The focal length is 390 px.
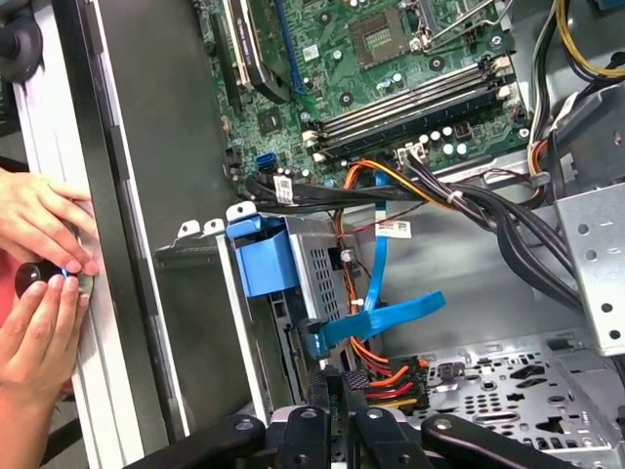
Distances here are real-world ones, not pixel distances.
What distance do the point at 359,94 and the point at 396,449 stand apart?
29.1 centimetres

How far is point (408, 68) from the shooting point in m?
0.309

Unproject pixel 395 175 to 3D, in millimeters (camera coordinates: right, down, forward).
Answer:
(58, -44, 263)

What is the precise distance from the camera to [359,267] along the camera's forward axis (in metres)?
0.295

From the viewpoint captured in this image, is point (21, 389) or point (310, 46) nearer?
point (310, 46)

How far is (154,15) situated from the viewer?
302 mm

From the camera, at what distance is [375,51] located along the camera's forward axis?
31.6 centimetres

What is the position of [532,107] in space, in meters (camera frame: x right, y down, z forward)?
(0.162, -0.097, 0.280)

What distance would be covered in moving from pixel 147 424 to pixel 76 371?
1.093 ft

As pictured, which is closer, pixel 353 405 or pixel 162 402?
pixel 353 405

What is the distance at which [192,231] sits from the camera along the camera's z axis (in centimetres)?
21.2

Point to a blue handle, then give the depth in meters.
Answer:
(262, 256), 0.198 meters

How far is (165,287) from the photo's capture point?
249 millimetres

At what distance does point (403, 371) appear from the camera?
0.182m

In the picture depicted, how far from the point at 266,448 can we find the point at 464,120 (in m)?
0.271

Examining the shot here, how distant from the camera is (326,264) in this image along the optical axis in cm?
24.3

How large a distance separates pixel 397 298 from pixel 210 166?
19.6 cm

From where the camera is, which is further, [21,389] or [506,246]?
[21,389]

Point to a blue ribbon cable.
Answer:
(391,313)
